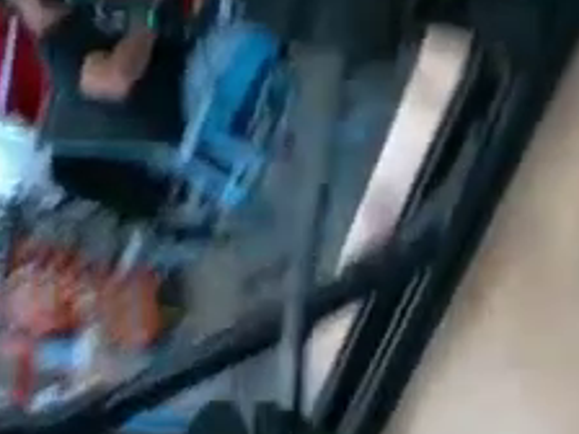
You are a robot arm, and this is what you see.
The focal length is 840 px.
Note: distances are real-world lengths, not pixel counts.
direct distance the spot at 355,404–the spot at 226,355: 12.0 cm
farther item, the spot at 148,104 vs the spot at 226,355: the spot at 148,104
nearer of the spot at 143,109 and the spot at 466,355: the spot at 466,355
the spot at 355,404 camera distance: 59.4 cm
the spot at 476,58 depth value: 50.3 cm
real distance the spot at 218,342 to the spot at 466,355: 15.1 cm
